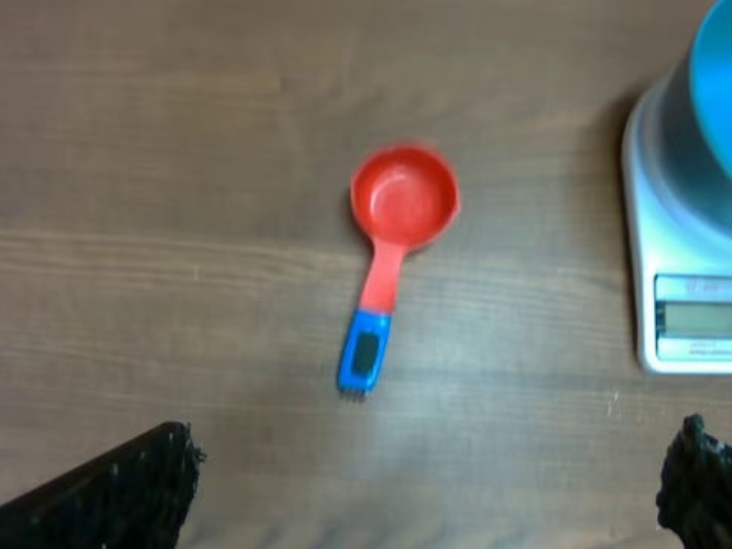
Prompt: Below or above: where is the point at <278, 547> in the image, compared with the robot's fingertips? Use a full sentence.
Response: The point at <278, 547> appears below the robot's fingertips in the image.

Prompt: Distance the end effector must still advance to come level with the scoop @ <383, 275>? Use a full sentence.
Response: The fingertips would come level with the scoop @ <383, 275> after a forward move of 7.5 inches.

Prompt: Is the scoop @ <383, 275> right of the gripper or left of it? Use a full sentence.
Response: The scoop @ <383, 275> lies to the gripper's left.

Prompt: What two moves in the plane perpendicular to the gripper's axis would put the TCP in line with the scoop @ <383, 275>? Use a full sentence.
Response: The sideways and vertical offset from the gripper's axis to the scoop @ <383, 275> is 1.2 inches to the left and 2.2 inches down.

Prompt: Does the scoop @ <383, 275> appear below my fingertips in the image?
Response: No.

